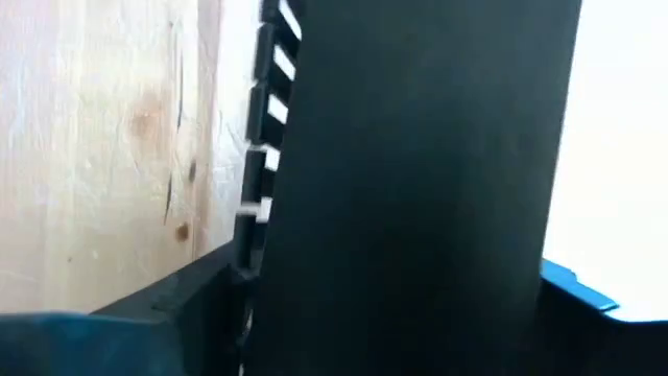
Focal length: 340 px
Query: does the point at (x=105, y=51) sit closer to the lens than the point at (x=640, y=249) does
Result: yes
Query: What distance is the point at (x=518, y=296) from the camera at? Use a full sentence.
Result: The depth of the point at (x=518, y=296) is 0.06 metres.
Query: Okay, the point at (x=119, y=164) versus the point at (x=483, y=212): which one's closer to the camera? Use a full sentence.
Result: Of the point at (x=119, y=164) and the point at (x=483, y=212), the camera is closer to the point at (x=483, y=212).
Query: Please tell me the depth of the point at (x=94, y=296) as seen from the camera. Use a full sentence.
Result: From the viewpoint of this photo, the point at (x=94, y=296) is 0.11 metres away.
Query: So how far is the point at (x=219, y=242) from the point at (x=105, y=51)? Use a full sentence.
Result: Taking depth into account, the point at (x=219, y=242) and the point at (x=105, y=51) are 0.08 metres apart.
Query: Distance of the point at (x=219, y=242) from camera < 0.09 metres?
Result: no
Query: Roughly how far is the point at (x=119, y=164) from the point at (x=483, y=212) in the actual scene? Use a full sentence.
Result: Between the point at (x=119, y=164) and the point at (x=483, y=212), the distance is 0.11 metres.
